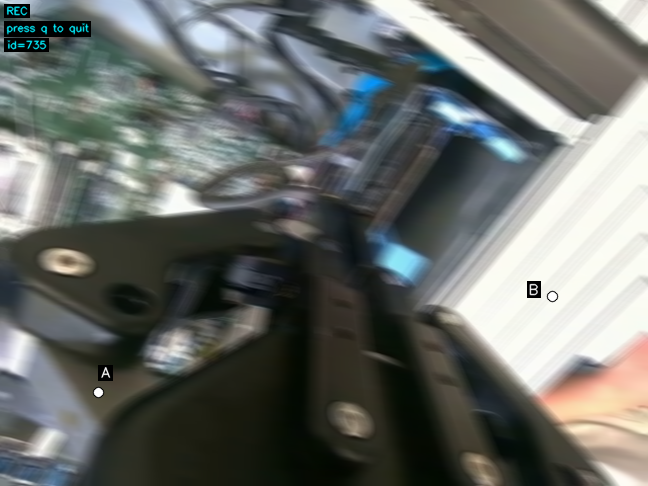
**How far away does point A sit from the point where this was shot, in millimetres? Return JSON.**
{"value_mm": 64}

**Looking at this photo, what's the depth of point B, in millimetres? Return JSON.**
{"value_mm": 408}

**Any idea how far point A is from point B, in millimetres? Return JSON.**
{"value_mm": 440}

